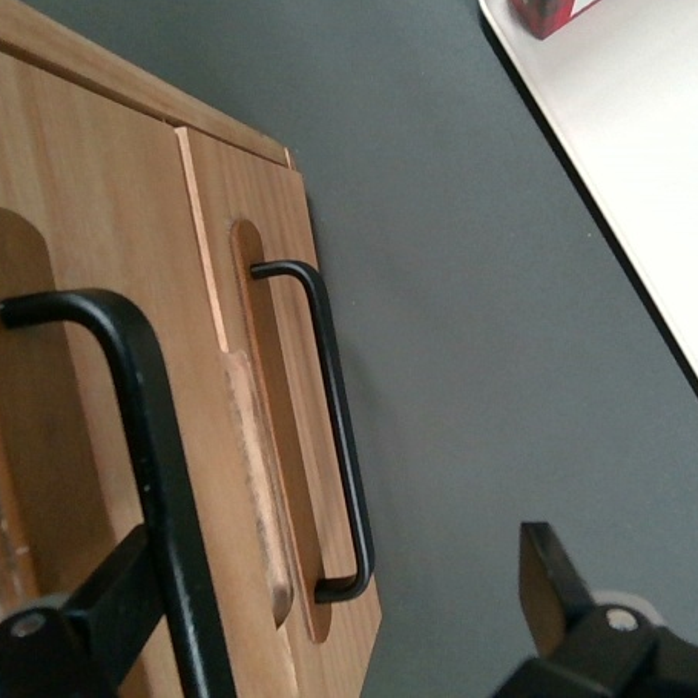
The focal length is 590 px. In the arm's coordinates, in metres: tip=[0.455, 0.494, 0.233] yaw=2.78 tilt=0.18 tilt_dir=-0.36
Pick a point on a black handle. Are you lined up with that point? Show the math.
Black handle: at (333, 589)
Where the gripper would land: (432, 360)
Error right in the picture ~ -0.036 m
Error up in the picture ~ -0.091 m
Picture right, in the arm's axes = (cos(yaw), sin(yaw)) = (cos(2.78), sin(2.78)) = (-0.935, 0.354)
Picture up, in the arm's axes = (-sin(yaw), cos(yaw)) = (-0.354, -0.935)
Move = error right * picture right + error up * picture up = -0.036 * (-0.935, 0.354) + (-0.091) * (-0.354, -0.935) = (0.066, 0.072) m
Target = tip + move = (0.455, 0.494) + (0.066, 0.072) = (0.521, 0.566) m
Length of the move = sqrt(0.066**2 + 0.072**2) = 0.098 m
Lined up (within 0.02 m)? 0.098 >= 0.02, so no
